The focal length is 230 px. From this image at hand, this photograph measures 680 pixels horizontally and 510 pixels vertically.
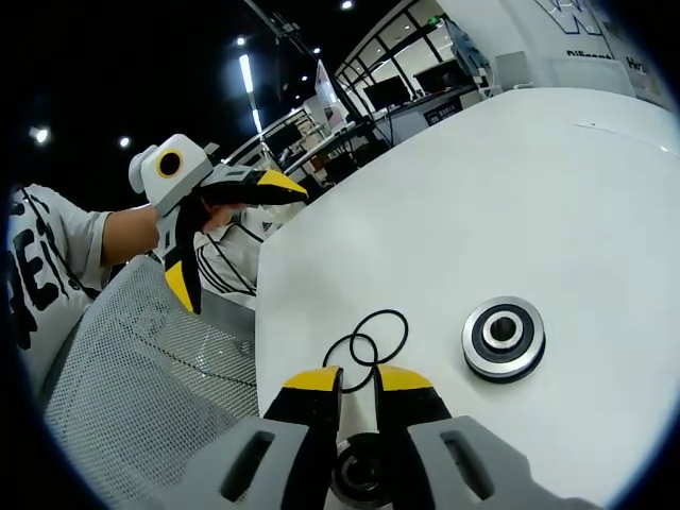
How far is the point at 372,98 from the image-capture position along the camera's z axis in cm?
200.5

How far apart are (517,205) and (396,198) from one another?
173 millimetres

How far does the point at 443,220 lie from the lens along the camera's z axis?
0.203m

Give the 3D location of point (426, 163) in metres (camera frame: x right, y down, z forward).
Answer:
(0.130, -0.168, 0.347)

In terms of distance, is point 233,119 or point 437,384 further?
point 233,119

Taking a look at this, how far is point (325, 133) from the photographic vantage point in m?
3.646

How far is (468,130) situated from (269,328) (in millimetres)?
524

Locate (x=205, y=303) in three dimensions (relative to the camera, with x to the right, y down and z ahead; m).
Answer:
(-0.183, 0.054, 0.238)

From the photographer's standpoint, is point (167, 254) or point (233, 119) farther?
point (233, 119)

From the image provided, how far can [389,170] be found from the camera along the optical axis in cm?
42.1

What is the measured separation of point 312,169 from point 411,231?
3.667 meters

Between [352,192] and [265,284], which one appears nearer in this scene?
[265,284]

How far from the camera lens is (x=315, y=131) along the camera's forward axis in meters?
3.503

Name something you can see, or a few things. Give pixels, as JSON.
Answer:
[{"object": "grey mesh chair", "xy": [129, 384]}]

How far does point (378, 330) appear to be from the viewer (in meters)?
0.150

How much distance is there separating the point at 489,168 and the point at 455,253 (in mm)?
157

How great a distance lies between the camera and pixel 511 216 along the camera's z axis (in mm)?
153

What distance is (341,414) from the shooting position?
4.43 inches
